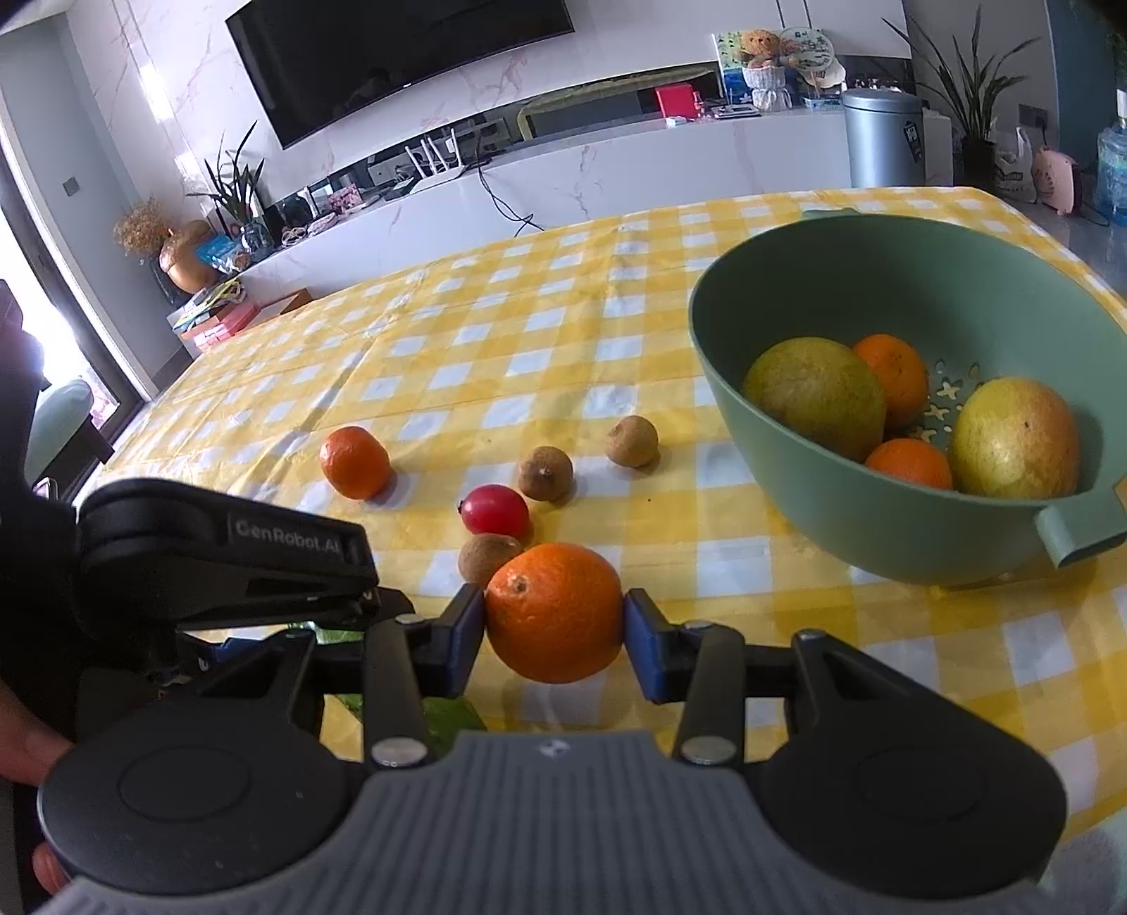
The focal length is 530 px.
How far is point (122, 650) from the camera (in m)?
0.094
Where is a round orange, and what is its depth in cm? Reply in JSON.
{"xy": [553, 602], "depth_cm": 12.5}
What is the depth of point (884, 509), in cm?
12.2
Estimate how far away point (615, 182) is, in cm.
151.6
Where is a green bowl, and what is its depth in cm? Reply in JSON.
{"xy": [984, 310], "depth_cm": 19.6}
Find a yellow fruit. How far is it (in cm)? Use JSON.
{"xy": [816, 386], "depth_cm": 17.7}
